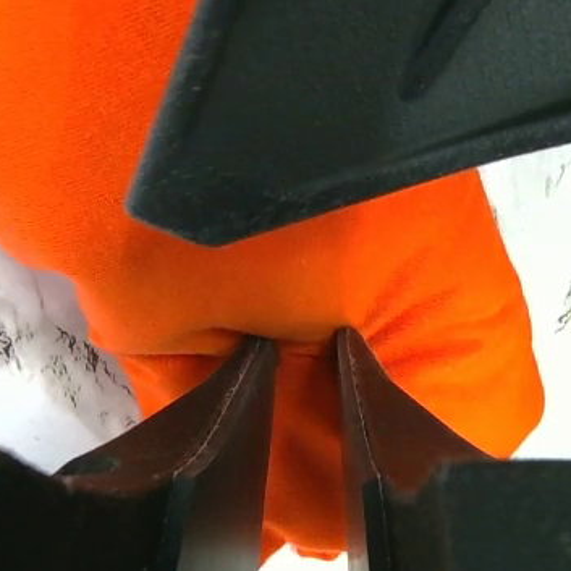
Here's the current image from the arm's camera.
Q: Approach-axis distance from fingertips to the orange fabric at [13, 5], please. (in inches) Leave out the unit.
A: 0.8
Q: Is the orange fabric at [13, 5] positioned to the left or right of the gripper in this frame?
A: left
